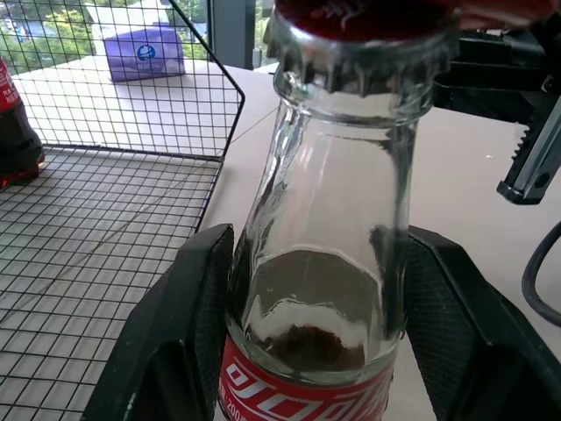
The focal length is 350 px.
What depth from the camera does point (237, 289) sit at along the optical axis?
84 mm

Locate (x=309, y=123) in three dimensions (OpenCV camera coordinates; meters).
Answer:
(0.006, -0.018, 0.070)

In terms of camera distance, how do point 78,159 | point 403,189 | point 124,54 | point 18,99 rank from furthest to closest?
point 124,54 → point 78,159 → point 18,99 → point 403,189

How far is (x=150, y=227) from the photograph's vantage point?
26.6 cm

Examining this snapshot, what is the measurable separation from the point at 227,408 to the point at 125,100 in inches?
18.42

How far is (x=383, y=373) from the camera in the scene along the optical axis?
8.4 cm

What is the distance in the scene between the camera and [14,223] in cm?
26.0

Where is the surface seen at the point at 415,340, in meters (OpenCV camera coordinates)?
(0.032, 0.031, 0.082)

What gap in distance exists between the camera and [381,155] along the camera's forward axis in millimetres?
71

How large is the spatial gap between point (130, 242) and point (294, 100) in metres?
0.219

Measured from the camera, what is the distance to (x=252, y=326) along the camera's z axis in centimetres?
8.1

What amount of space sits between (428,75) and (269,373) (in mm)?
70

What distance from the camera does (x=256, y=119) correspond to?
1.401 feet

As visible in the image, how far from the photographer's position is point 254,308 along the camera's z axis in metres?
0.080

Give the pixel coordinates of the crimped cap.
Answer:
(358, 25)

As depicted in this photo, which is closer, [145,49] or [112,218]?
[112,218]

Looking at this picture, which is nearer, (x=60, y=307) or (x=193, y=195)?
(x=60, y=307)

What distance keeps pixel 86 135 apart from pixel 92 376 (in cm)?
28.7
